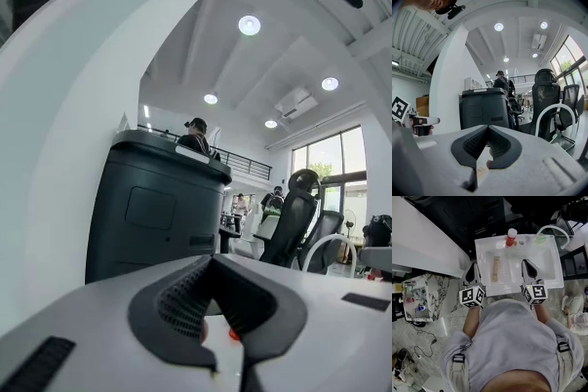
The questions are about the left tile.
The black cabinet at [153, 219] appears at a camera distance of 49 cm.
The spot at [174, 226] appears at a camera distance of 53 cm.
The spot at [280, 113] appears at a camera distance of 497 cm.
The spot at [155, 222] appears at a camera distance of 49 cm.
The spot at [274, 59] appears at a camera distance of 314 cm.
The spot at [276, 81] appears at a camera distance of 378 cm.
